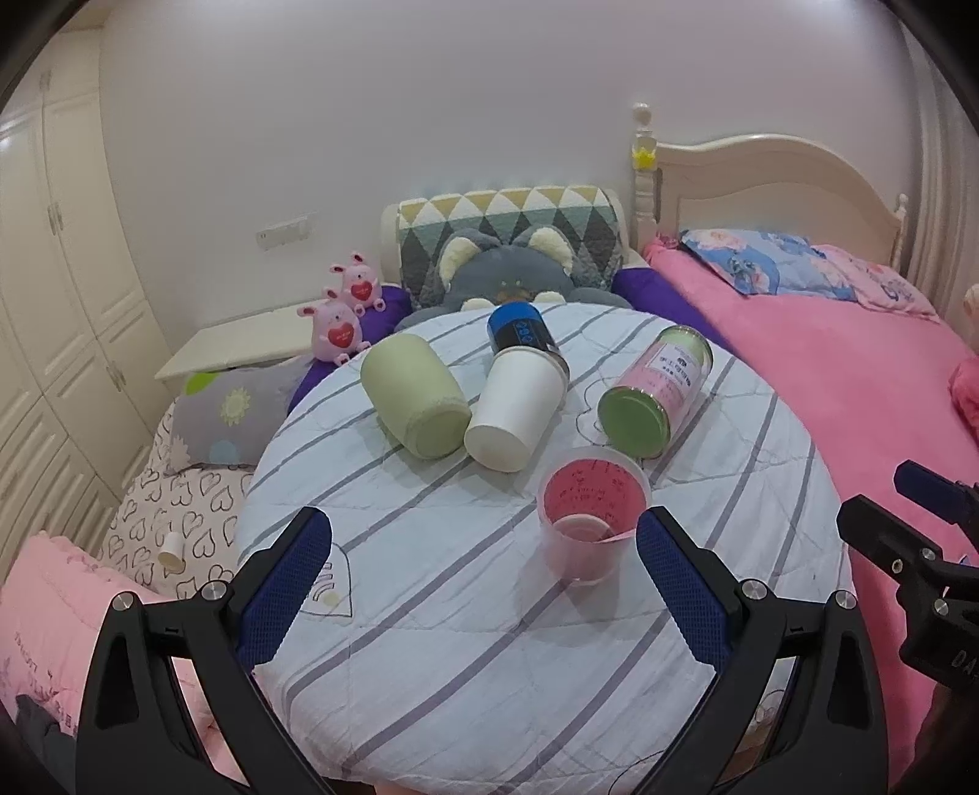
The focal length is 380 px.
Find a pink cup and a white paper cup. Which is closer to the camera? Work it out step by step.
Pink cup: pixel (593, 495), depth ≈ 24.0 cm
White paper cup: pixel (525, 388), depth ≈ 29.5 cm
Compare the depths: 24.0 < 29.5
Closer: pink cup
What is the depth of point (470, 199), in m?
1.040
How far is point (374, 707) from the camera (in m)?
0.159
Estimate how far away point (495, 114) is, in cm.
92.3
